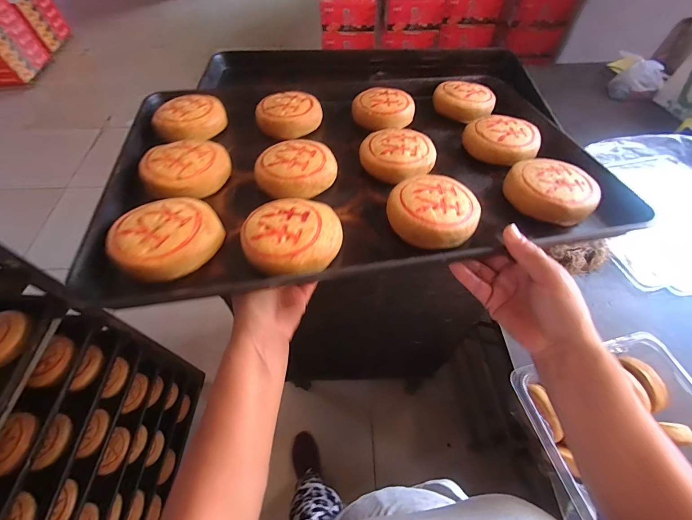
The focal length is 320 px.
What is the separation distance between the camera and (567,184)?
364 mm

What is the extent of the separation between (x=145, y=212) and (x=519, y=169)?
427mm

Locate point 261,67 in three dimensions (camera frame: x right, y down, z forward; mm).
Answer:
(-174, -396, 653)

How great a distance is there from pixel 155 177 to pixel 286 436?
113.3 centimetres

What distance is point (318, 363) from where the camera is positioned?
1.282 meters

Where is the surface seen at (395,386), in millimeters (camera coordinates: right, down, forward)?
(206, 530, 1326)

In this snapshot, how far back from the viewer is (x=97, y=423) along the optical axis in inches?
29.13

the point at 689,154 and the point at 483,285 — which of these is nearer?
the point at 483,285

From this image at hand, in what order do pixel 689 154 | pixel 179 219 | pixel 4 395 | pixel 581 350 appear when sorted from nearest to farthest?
pixel 581 350 → pixel 179 219 → pixel 4 395 → pixel 689 154

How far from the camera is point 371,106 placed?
0.481m

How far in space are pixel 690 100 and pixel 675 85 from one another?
75 mm

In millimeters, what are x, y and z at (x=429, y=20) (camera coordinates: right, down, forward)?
(496, -1426, 1882)

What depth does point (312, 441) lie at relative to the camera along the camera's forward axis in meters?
1.230

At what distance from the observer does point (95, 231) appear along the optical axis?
31.9cm

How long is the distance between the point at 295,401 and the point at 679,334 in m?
1.178

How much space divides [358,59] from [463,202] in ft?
1.455

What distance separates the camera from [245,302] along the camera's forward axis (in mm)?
310

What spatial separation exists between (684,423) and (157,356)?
3.998 feet

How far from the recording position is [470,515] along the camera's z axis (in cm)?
28.0

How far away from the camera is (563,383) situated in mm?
280

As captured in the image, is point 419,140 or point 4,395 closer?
point 419,140

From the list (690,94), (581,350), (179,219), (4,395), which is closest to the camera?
(581,350)

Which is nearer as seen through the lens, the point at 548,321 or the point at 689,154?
the point at 548,321
